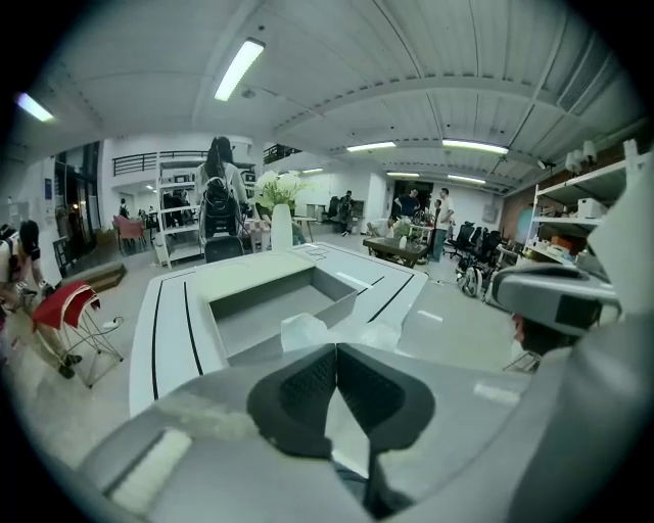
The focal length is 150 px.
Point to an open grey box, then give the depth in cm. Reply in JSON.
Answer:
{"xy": [267, 305], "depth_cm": 30.0}

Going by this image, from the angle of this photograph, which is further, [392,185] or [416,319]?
[392,185]

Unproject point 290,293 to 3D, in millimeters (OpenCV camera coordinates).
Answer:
(-89, 68, 346)

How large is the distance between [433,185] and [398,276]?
540.3 cm

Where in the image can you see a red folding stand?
(62, 305)

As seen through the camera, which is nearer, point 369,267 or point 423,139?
point 369,267

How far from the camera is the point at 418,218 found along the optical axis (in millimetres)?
3417

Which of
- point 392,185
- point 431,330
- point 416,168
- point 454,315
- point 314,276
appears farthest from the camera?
point 392,185

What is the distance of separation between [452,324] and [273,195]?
6.386ft

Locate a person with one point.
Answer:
(220, 156)

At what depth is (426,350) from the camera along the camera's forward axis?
106.2 centimetres

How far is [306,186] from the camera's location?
17.48 inches

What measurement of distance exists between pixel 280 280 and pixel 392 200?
548.4 cm

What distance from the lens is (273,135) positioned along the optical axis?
9.879ft

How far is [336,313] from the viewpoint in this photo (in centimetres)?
26.7

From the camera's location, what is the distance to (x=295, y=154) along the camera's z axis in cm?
417.3

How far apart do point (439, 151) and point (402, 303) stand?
14.851ft

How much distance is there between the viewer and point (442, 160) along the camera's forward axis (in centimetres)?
322.1

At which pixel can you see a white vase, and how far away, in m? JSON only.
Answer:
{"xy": [280, 225], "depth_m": 0.484}

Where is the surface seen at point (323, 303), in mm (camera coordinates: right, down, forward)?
(-13, 85, 321)

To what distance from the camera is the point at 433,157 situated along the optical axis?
10.488 ft
